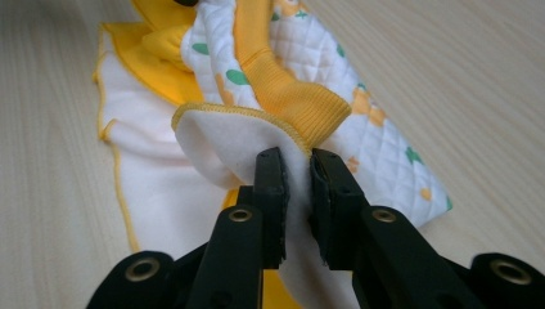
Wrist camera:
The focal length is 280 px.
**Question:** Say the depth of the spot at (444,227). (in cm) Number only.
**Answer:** 16.3

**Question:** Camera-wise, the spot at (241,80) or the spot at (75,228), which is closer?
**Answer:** spot at (241,80)

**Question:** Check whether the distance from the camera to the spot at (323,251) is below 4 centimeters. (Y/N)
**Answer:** N

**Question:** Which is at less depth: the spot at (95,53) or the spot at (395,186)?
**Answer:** spot at (395,186)

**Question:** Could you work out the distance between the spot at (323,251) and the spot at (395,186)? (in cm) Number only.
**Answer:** 8.0

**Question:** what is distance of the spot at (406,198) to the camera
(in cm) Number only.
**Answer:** 13.9

